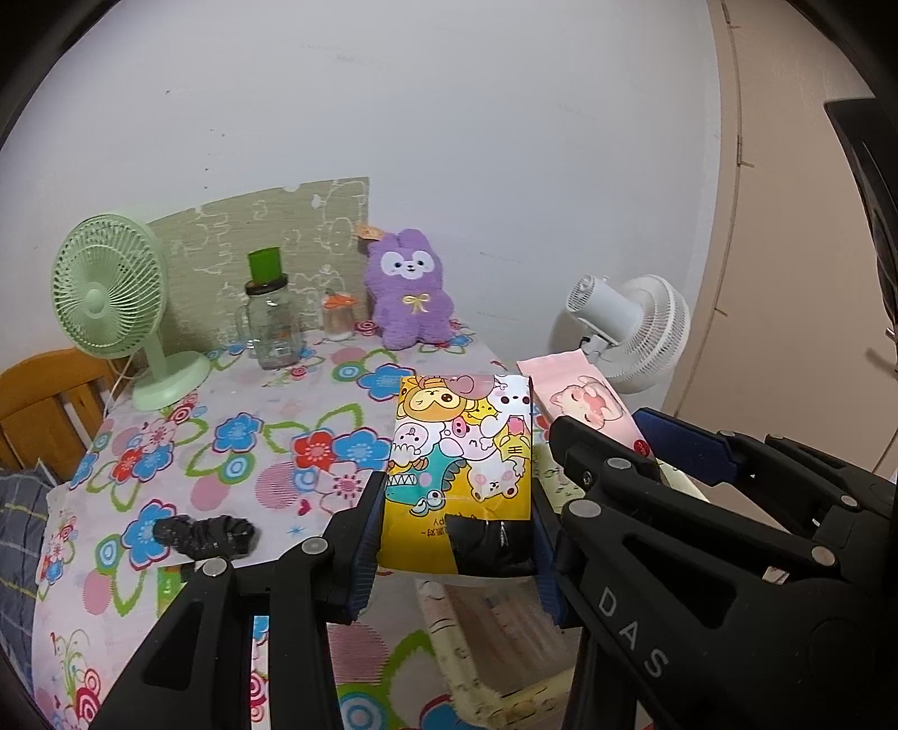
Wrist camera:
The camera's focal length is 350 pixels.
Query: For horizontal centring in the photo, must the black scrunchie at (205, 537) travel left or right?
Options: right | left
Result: right
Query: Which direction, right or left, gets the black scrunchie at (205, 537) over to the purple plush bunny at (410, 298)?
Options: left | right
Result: right
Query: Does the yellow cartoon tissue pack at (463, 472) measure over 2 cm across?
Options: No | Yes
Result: Yes
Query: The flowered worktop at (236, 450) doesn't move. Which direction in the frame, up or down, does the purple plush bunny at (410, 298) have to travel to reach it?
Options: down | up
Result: down
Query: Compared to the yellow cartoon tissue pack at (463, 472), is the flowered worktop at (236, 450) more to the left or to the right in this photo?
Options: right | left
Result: left
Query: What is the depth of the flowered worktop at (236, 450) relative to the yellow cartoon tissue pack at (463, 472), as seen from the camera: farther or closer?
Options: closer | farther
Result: farther
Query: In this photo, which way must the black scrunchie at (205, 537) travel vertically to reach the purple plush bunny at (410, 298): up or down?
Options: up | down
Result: up
